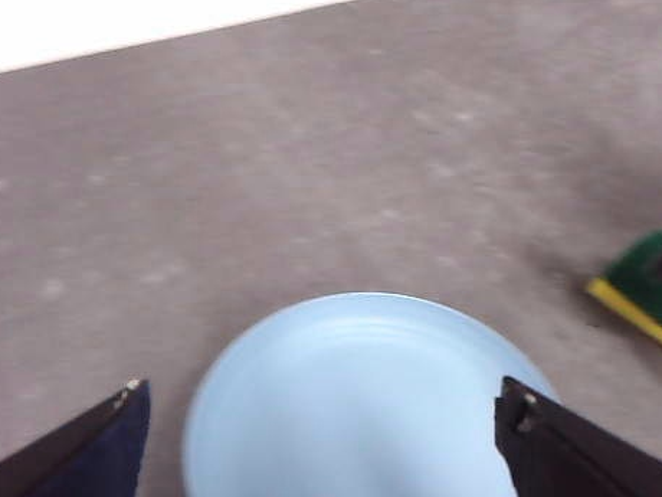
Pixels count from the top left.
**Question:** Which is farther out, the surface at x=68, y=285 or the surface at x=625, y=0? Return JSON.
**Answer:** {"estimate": "surface at x=625, y=0"}

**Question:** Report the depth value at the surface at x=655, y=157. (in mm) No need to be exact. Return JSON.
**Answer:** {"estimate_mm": 577}

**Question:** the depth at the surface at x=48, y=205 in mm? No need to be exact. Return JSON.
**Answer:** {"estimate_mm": 522}

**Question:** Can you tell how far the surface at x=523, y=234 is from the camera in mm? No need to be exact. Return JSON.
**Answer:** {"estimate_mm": 502}

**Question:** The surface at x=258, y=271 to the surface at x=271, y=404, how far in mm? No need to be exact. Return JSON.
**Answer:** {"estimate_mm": 119}

